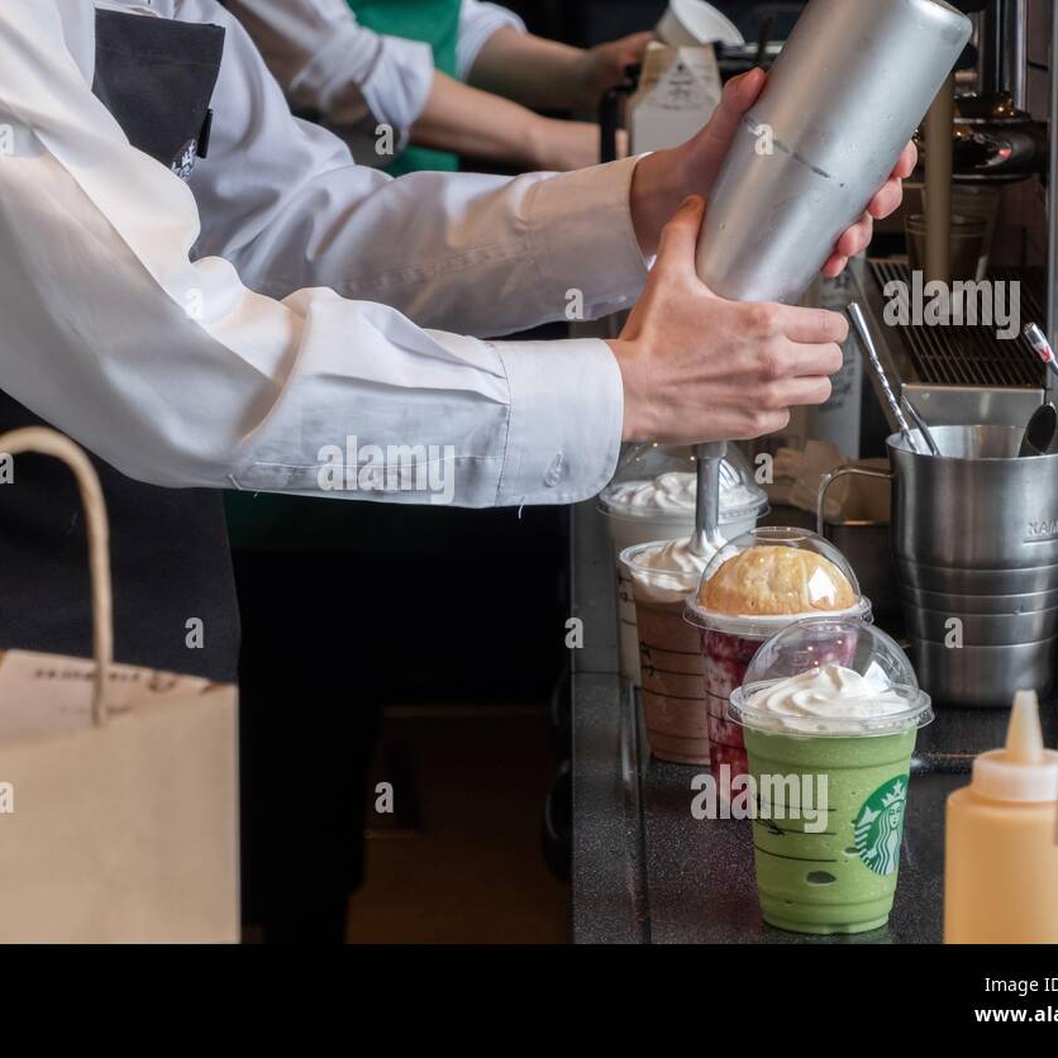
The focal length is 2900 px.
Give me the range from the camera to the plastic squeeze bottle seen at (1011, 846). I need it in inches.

~46.8 in

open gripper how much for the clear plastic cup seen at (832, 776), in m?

~0.081 m

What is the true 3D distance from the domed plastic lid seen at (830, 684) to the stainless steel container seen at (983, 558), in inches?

~11.2 in

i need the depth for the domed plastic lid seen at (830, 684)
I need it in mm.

~1491 mm

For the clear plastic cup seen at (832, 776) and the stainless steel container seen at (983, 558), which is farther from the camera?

the stainless steel container

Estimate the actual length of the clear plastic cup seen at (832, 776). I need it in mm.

~158 mm

